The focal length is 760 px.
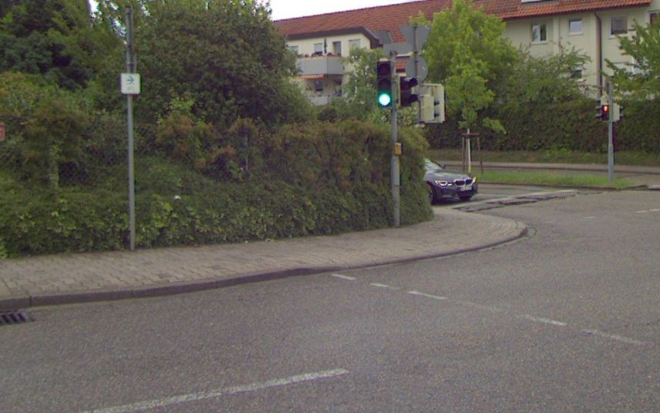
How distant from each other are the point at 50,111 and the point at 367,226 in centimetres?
577

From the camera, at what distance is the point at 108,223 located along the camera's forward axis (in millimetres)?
9743

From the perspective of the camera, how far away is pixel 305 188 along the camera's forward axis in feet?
40.0

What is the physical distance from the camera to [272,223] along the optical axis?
1157cm

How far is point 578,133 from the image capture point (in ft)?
132

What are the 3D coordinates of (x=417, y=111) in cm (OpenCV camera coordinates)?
(211, -219, 1818)

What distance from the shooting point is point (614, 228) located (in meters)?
13.9

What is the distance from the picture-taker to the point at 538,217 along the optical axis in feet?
53.7

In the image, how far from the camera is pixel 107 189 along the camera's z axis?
389 inches

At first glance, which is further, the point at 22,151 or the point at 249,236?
the point at 249,236

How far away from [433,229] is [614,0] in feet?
120

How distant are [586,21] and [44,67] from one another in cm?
3679

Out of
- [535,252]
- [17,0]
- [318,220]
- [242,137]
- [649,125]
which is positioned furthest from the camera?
[649,125]

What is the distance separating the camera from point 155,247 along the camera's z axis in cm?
985

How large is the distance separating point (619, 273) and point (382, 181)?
5.62m

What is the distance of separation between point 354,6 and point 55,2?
47178 millimetres

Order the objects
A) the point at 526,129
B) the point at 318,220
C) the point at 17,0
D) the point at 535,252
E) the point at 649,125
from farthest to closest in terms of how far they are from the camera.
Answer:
the point at 526,129 → the point at 649,125 → the point at 17,0 → the point at 318,220 → the point at 535,252

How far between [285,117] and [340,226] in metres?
2.28

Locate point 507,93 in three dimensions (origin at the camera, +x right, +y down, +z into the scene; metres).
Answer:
(9.88, -6.03, 42.17)

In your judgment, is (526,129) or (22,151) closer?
(22,151)

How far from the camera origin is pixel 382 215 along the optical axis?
13.7 meters

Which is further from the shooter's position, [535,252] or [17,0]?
[17,0]

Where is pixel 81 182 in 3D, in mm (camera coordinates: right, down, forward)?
(-3450, -321, 10415)
